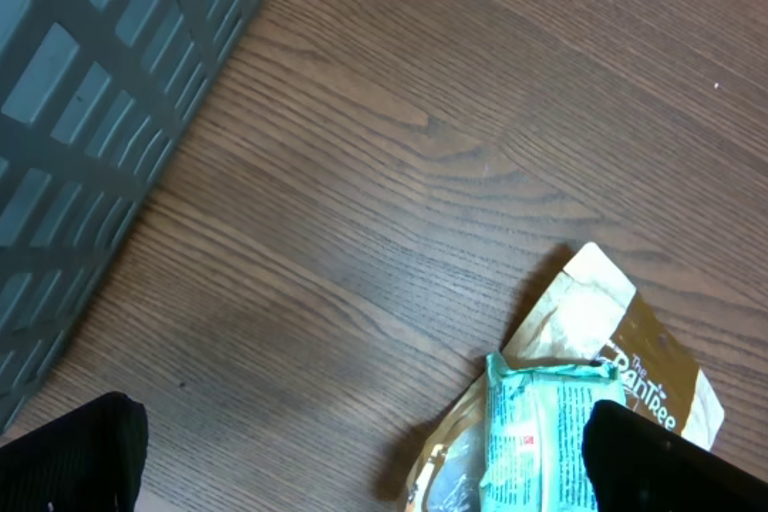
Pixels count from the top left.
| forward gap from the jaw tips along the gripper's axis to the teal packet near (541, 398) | 12.0 centimeters |
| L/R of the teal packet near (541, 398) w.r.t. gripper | Right |
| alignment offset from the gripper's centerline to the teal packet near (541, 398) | 9.8 centimeters to the right, then 10.7 centimeters down |
